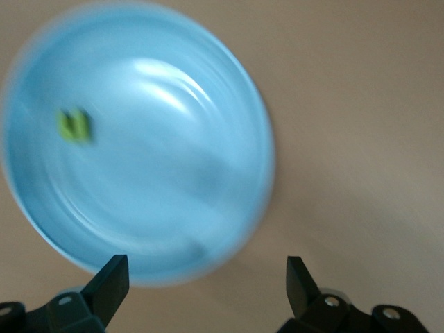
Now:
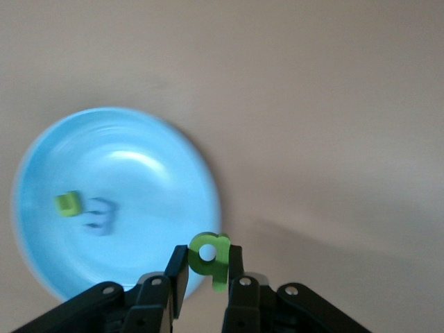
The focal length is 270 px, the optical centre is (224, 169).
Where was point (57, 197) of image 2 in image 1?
[62, 111]
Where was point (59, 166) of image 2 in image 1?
[72, 70]
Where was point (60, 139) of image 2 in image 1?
[82, 33]
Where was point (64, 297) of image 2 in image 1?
[51, 235]
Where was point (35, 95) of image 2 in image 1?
out of view
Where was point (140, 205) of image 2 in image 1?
[168, 147]
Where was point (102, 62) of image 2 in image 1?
out of view
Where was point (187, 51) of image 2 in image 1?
out of view
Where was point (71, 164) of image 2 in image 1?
[89, 72]
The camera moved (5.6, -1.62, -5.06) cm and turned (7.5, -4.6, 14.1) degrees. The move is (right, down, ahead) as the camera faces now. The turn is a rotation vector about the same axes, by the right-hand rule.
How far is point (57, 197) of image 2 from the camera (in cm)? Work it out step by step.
Same point in image 1: (62, 111)
Lens distortion: small
With the camera's turn undone = (62, 111) rotated by (-7.5, 4.6, -14.1) degrees = (87, 185)
Parallax in x = 87 − 57 = 30 px
Pixels from centre = 87 − 224 = -137 px
Depth = (focal length × move right − pixels from centre × move ahead) / parallax = (270 × 5.6 − (-137) × (-5.06)) / 30 = (1512 − 693.22) / 30 = 818.78 / 30 = 27.3 cm
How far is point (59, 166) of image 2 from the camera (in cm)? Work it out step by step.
Same point in image 1: (72, 70)
Lens distortion: small
With the camera's turn undone = (72, 70) rotated by (-7.5, 4.6, -14.1) degrees = (89, 145)
Parallax in x = 89 − 59 = 30 px
Pixels from centre = 89 − 224 = -135 px
Depth = (focal length × move right − pixels from centre × move ahead) / parallax = (270 × 5.6 − (-135) × (-5.06)) / 30 = (1512 − 683.1) / 30 = 828.9 / 30 = 27.6 cm
